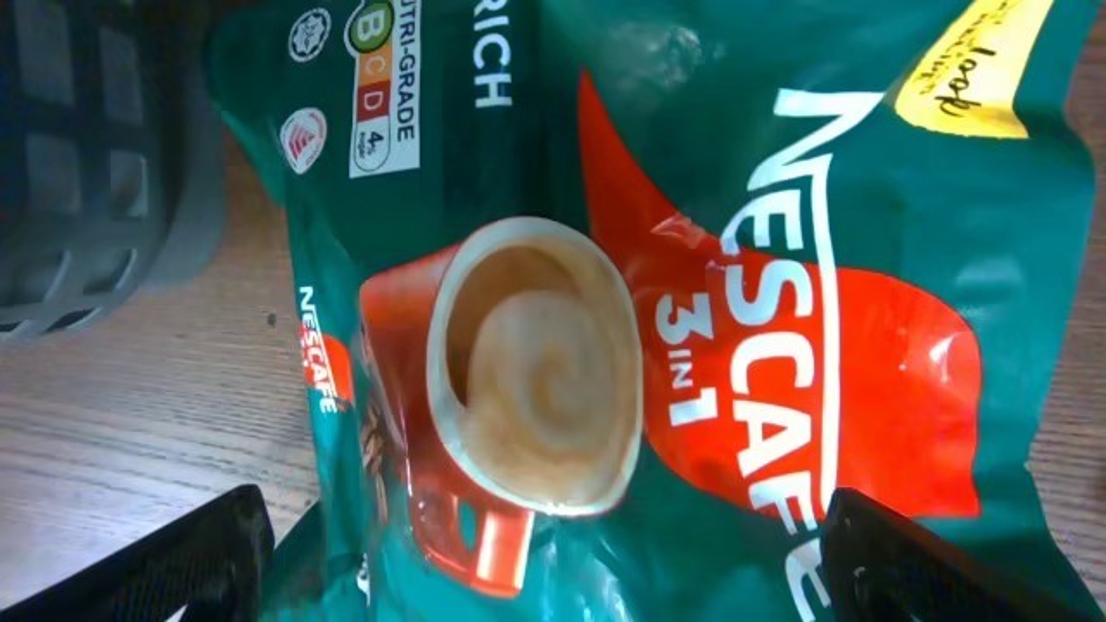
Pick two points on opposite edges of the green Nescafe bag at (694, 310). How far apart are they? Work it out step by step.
Physical size ~ 19.9 cm
Edge pixels: (299, 310), (1067, 310)
Size in the image = 1067 - 299 = 768 px
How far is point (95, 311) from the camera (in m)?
0.185
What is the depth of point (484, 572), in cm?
11.2
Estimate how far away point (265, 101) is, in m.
0.130
